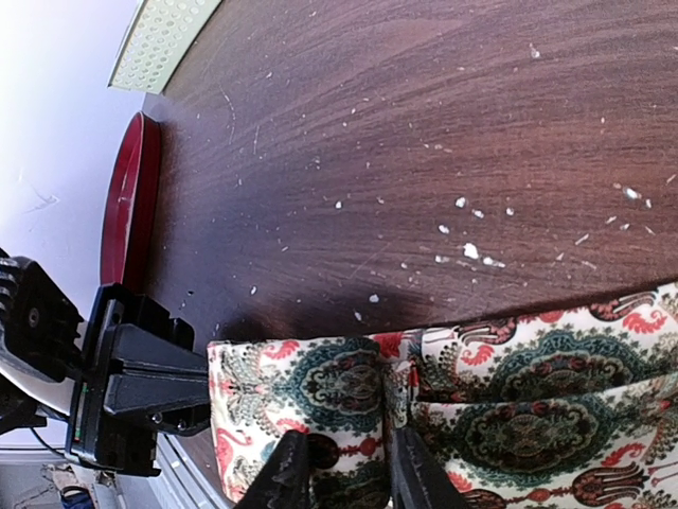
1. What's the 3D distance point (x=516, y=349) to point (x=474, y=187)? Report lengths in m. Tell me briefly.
The straight-line distance between point (x=516, y=349) and point (x=474, y=187) is 0.049 m.
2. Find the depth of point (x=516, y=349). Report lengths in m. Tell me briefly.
Point (x=516, y=349) is at a depth of 0.082 m.
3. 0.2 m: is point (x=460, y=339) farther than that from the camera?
No
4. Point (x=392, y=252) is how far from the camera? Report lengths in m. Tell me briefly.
Along the camera's viewing axis, point (x=392, y=252) is 0.124 m out.
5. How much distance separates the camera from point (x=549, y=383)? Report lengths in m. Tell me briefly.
Measured from the camera, point (x=549, y=383) is 0.075 m away.
